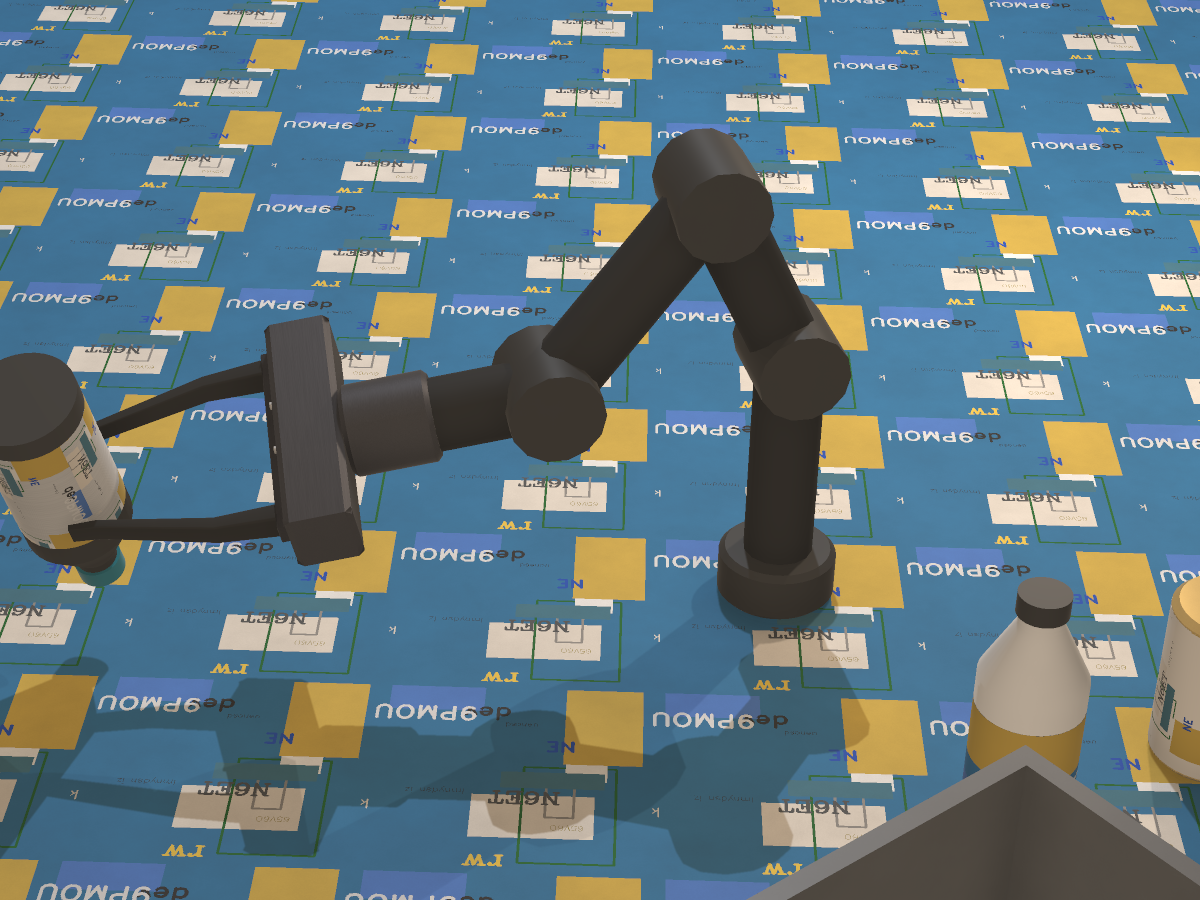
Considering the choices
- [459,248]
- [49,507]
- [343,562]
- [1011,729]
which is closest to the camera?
[1011,729]

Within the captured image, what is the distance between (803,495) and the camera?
1565 millimetres

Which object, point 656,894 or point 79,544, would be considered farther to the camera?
point 79,544

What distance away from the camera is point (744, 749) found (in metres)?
1.48

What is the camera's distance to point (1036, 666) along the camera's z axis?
1314mm

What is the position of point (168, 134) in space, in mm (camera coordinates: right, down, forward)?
(-394, -288, 2214)

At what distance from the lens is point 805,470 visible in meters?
1.55

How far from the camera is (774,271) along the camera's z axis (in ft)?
4.84

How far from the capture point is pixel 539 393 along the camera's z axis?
1.43m

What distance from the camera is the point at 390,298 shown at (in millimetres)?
1959

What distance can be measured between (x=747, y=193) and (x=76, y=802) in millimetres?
533

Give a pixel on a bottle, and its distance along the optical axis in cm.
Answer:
[58, 467], 140.4 cm

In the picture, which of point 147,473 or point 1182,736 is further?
point 147,473

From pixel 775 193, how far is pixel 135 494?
2.274 ft

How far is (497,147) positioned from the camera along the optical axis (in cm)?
220.4

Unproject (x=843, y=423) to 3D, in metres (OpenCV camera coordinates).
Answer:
(0.182, -0.020, 1.808)

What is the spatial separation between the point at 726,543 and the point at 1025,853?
424 mm

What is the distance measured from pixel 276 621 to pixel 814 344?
15.64 inches
